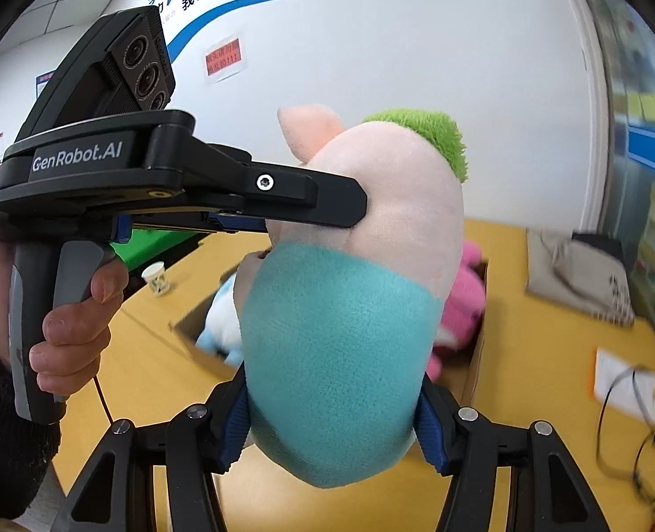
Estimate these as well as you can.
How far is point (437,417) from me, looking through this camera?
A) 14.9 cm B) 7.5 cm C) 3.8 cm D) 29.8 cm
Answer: B
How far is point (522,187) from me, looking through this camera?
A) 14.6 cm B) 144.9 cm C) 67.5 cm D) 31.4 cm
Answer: C
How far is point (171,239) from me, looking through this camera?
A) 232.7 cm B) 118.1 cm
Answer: B
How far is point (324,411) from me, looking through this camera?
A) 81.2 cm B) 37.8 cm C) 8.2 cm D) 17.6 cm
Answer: C
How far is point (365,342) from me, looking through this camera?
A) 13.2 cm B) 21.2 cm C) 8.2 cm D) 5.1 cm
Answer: C
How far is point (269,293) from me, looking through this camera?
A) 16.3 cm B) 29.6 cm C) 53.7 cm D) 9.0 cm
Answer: D
